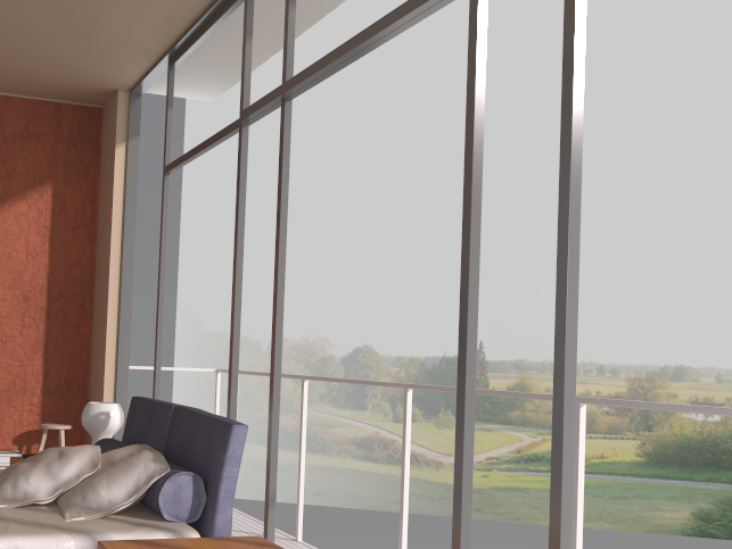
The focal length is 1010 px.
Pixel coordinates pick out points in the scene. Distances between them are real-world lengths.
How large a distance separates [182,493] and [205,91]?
4.53m

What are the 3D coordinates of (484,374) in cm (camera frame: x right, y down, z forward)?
(274, 233, 2357)

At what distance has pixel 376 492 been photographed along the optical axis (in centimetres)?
2391

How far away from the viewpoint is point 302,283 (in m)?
24.8

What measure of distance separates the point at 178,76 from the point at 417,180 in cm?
1741

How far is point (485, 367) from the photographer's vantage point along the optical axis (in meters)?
23.6

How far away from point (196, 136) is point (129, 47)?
19.7 m

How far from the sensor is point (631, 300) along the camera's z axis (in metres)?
22.9

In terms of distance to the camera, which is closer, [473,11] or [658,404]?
[473,11]

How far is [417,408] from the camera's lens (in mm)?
23868

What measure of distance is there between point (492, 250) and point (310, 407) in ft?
18.9

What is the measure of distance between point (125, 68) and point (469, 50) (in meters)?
4.43

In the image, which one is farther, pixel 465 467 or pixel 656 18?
pixel 656 18

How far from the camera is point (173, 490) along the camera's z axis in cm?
361

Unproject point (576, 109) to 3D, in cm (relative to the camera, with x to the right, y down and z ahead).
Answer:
(55, -43, 269)

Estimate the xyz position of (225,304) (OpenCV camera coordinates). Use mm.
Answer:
(-3530, 746, 25275)

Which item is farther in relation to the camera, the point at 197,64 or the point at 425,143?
the point at 425,143

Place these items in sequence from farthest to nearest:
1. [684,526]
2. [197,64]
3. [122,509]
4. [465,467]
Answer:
[684,526], [197,64], [122,509], [465,467]

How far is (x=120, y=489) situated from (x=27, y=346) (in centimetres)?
434

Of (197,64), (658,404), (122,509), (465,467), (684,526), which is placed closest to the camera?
(465,467)

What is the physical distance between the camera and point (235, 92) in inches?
1013

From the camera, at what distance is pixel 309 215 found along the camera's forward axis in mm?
24965

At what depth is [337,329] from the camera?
80.4 feet
